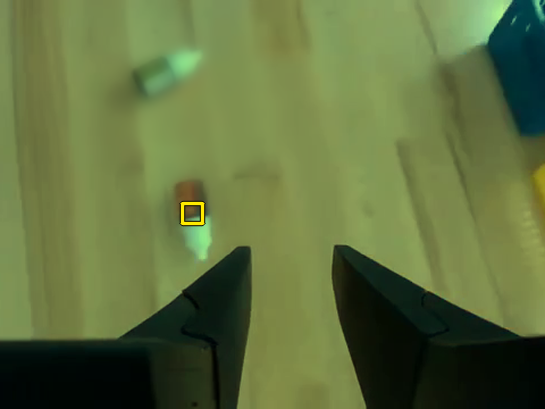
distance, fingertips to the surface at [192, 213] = 0.123 m
